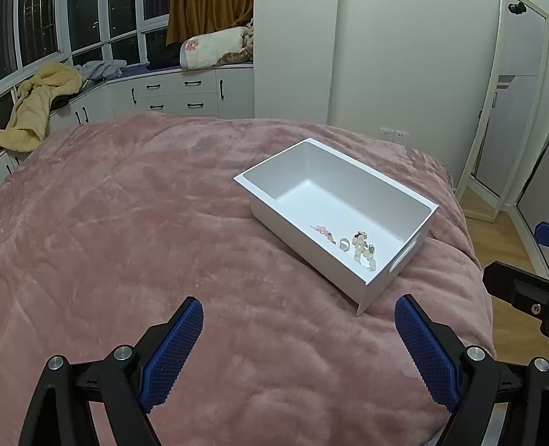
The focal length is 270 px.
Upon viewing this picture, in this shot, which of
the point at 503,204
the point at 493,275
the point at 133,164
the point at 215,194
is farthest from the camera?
the point at 503,204

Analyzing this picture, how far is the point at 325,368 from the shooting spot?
0.293 metres

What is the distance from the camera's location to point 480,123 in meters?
1.003

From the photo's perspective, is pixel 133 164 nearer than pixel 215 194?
No

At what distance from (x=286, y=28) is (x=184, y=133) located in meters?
0.704

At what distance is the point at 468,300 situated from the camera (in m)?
0.318

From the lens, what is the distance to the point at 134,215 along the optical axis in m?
0.513

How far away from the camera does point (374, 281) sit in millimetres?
301

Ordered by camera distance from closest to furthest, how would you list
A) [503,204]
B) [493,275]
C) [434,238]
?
[493,275] → [434,238] → [503,204]

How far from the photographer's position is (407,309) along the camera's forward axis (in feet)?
0.321

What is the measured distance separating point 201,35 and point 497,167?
2.277 metres

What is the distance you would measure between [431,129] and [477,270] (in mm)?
1153

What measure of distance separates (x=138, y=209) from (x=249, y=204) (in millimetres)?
248

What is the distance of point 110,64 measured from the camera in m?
1.593

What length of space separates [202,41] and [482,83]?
5.428 ft

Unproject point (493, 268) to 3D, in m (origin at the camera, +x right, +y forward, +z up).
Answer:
(0.110, 0.099, -0.023)

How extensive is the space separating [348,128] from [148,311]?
1.334 metres

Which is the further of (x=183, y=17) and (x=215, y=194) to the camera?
(x=183, y=17)

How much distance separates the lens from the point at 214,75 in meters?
1.506

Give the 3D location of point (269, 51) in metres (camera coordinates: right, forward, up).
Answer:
(-0.039, 1.063, 0.805)

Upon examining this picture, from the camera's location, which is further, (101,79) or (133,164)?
(101,79)

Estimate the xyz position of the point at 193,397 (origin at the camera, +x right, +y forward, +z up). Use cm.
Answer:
(-10.9, 27.5, -22.2)

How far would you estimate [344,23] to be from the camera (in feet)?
3.161
